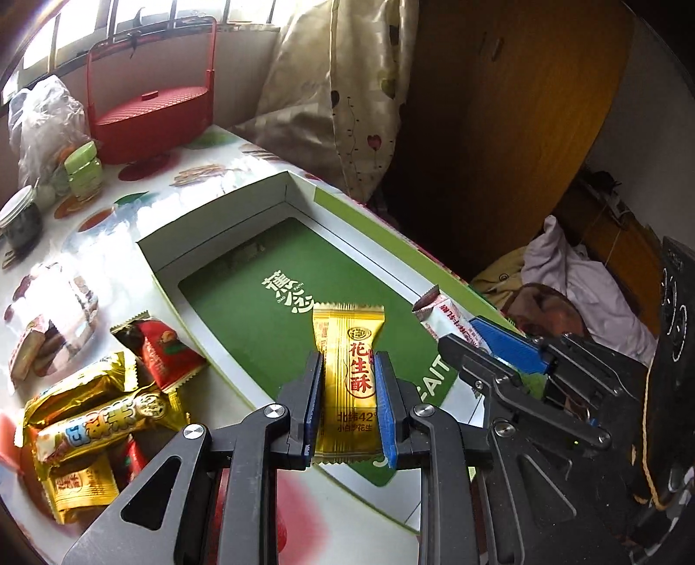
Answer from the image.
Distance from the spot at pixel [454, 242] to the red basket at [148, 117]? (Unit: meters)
about 0.94 metres
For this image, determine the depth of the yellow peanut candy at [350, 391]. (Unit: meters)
about 0.11 metres
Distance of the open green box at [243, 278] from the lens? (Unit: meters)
about 0.18 metres
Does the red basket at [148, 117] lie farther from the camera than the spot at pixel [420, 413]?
yes
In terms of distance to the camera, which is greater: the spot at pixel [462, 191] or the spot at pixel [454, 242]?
the spot at pixel [454, 242]
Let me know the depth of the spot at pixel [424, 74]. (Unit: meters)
about 0.57 metres
